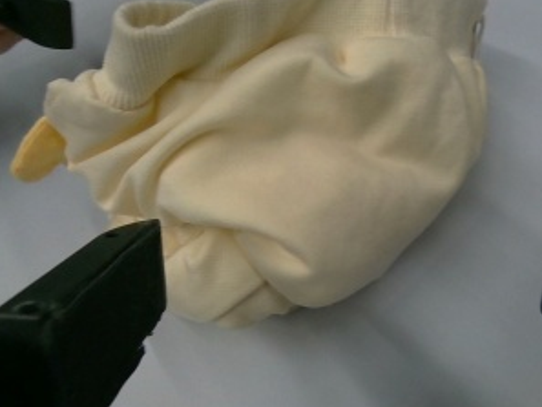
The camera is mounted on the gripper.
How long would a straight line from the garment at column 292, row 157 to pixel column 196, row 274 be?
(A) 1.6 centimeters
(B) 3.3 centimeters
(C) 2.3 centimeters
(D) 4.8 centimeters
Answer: D
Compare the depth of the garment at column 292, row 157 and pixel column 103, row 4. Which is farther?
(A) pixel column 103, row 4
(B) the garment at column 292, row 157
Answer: A
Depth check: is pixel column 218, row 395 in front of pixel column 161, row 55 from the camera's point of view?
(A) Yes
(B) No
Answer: B
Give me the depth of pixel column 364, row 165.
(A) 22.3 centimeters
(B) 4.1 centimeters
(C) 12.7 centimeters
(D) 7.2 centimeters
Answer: C
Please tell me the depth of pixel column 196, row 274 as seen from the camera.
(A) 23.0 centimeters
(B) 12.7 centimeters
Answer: B
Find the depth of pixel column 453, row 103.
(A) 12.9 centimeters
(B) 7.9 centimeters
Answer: A
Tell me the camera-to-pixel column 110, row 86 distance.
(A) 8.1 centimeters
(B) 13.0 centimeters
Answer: B
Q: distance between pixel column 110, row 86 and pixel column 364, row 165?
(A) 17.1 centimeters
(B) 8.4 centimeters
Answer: B
